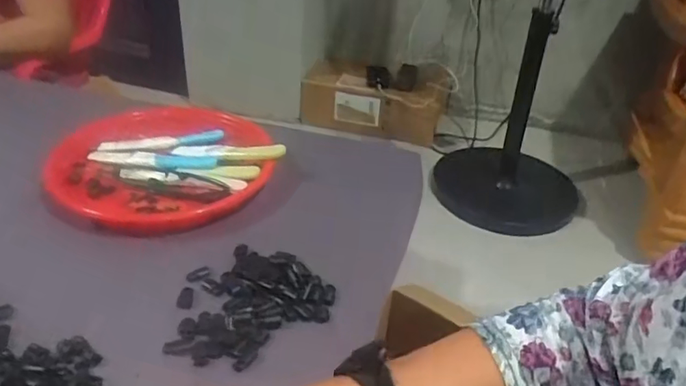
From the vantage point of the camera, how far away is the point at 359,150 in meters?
0.76

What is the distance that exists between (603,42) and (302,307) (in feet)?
6.26

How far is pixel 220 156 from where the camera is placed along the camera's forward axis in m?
0.67

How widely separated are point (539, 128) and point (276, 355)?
2.08m

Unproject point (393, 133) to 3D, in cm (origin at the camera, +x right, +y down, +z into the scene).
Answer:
(18.9, -22.3, 204.4)

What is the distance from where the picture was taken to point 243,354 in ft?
1.43

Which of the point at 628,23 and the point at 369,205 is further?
the point at 628,23

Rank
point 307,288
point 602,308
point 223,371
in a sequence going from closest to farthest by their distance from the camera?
1. point 602,308
2. point 223,371
3. point 307,288

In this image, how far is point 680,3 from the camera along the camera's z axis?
1.71 metres

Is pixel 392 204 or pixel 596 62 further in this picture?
pixel 596 62

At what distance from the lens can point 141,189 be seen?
62.2cm

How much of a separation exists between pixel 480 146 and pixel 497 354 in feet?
5.61

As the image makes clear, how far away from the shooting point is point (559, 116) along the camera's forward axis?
6.892 ft

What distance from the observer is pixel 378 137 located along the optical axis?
211.9cm

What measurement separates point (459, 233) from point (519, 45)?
55.97 inches

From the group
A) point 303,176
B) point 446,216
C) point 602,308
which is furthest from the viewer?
point 446,216

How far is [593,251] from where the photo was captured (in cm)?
162.5

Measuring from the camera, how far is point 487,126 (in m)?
2.16

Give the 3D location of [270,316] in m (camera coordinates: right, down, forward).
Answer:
(-0.063, 0.107, 0.471)

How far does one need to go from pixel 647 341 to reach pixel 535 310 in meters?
0.07

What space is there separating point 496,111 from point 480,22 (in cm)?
37.9

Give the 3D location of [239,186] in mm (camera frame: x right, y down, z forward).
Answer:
(-121, -8, 637)

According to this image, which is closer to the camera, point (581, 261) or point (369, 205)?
point (369, 205)
